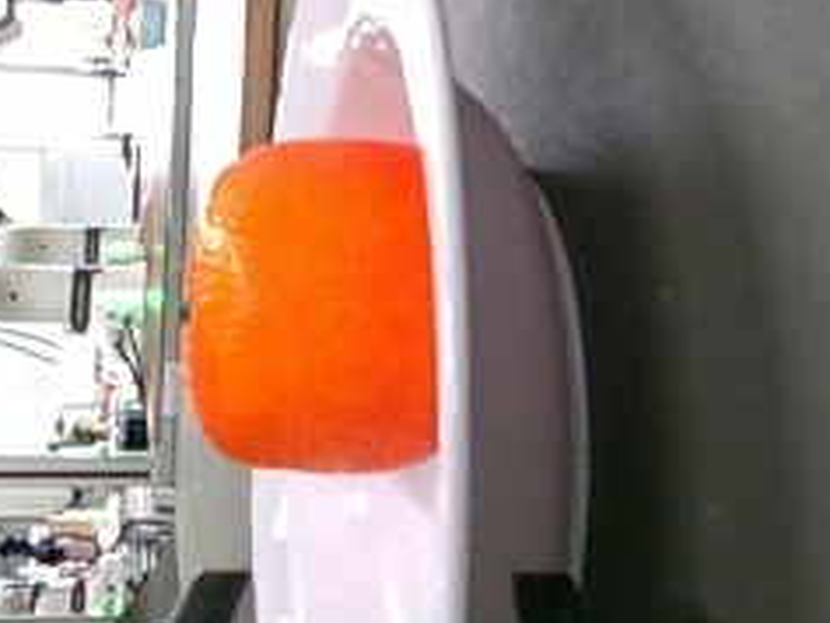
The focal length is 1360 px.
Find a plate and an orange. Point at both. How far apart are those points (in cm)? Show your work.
Plate: pixel (358, 50), depth: about 27.7 cm
Orange: pixel (316, 306), depth: about 22.4 cm
Offset in the image plane: about 4.8 cm
Depth offset = 27.7 - 22.4 = 5.3 cm
Straight-line distance = sqrt(offset in the image plane^2 + depth offset^2) = sqrt(4.8^2 + 5.3^2) = 7.2 cm
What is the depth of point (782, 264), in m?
0.157
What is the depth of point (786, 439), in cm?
15.4
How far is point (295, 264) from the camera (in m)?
0.227
